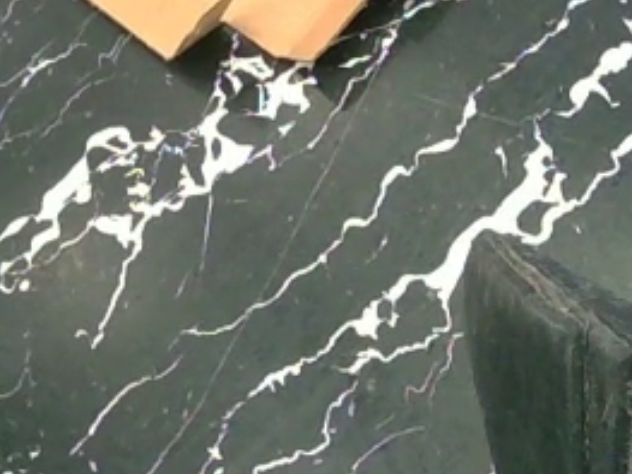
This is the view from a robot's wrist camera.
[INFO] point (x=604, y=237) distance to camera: 31 cm
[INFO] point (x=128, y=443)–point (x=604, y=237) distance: 18 cm
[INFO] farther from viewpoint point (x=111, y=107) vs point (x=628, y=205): point (x=111, y=107)
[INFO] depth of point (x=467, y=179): 33 cm
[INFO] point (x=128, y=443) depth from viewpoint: 34 cm
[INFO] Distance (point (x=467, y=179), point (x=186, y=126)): 12 cm
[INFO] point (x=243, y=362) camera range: 34 cm
